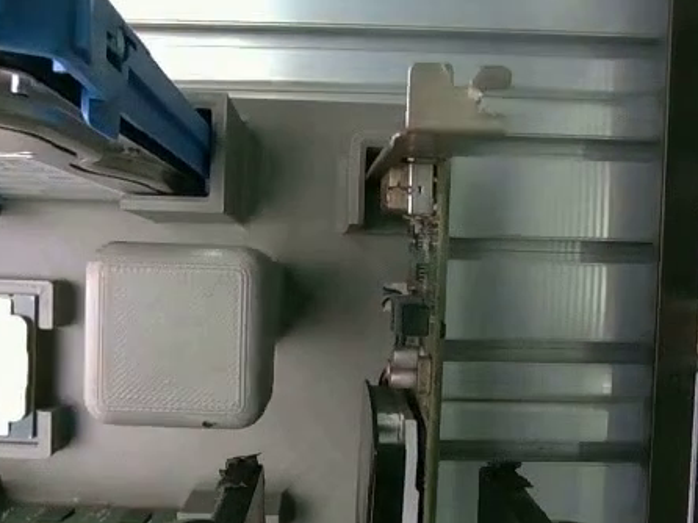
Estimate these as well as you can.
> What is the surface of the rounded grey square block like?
finely textured, with a border line
> From the camera's point of view, which is nearer: the grey parts tray at (x=307, y=381) or the blue caddy at (x=60, y=54)?
The blue caddy
> What's the minimum gripper opening that fits around the grey square block at (x=176, y=334)?
About 0.029 m
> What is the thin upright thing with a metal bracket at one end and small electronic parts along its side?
a circuit board expansion card
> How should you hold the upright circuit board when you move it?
gently, by its edges
